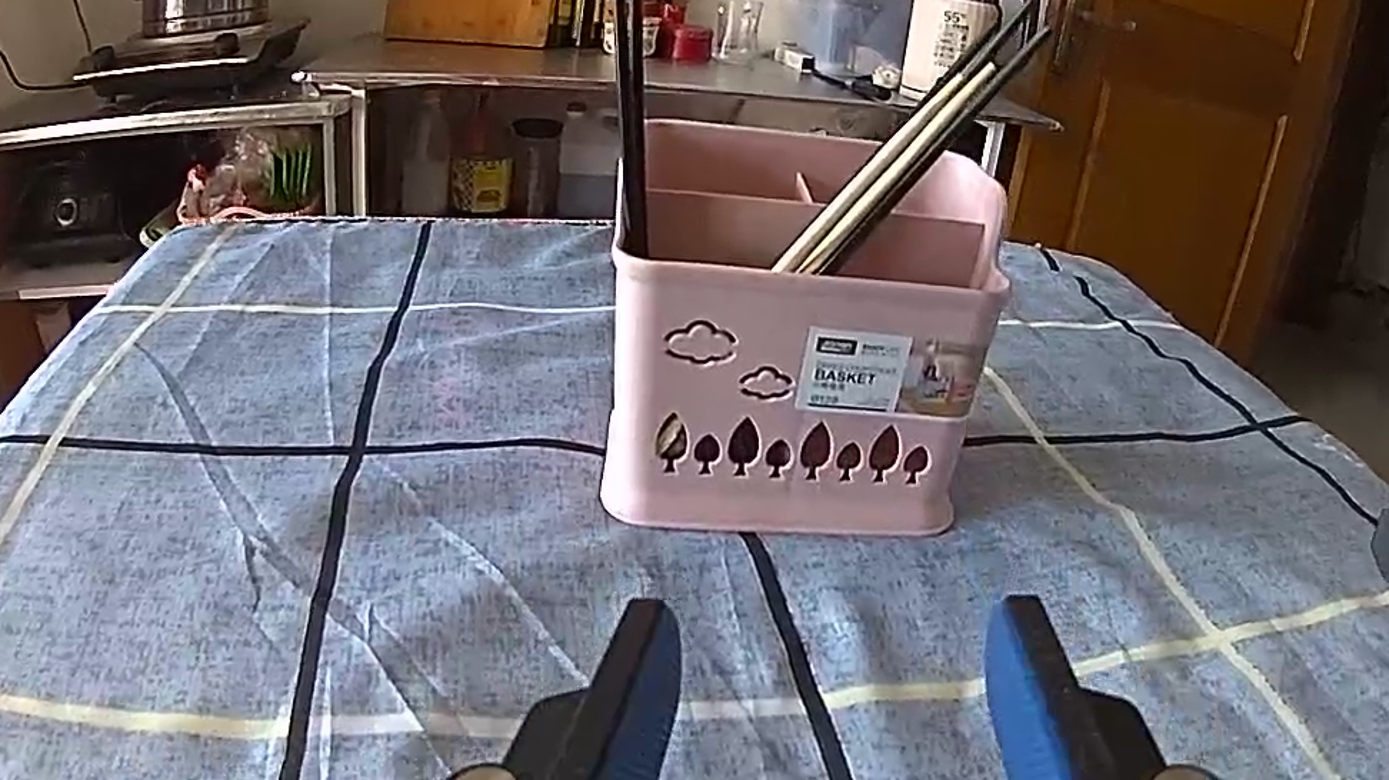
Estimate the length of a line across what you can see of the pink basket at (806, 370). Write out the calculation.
Physical size ≈ 16.9 cm
Edges: (791, 531), (822, 136)
Apparent size = √((822 - 791)² + (531 - 136)²) = 396 px
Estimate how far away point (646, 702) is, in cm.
10.1
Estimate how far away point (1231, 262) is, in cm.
180.5
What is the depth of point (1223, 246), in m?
1.779
